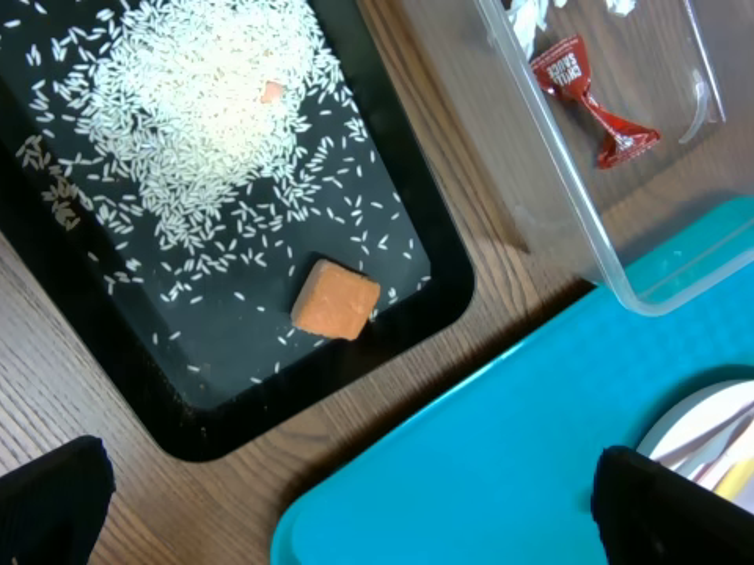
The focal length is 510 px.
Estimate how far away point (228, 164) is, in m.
0.268
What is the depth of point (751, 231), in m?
0.254
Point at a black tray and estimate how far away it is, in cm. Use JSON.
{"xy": [206, 391], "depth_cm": 29.3}
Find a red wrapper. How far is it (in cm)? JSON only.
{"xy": [560, 65], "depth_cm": 27.9}
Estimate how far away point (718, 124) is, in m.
0.331
